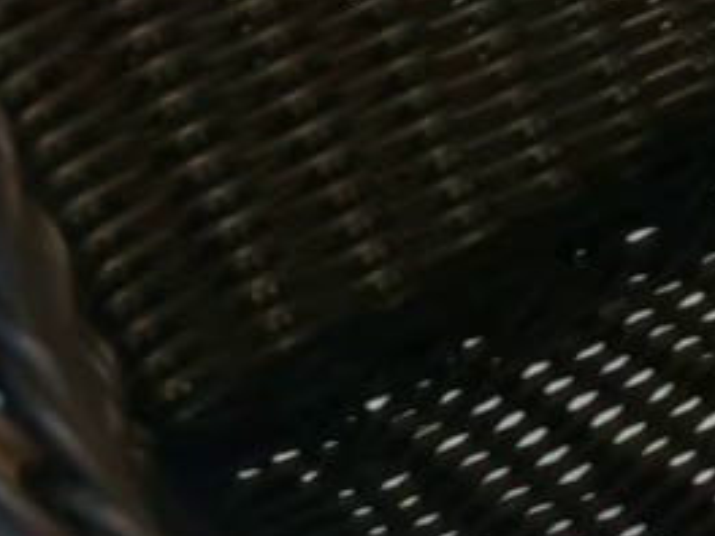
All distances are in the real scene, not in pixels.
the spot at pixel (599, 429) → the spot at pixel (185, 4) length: 5 in
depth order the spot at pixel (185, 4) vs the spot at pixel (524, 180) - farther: the spot at pixel (524, 180)
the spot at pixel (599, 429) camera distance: 11 in
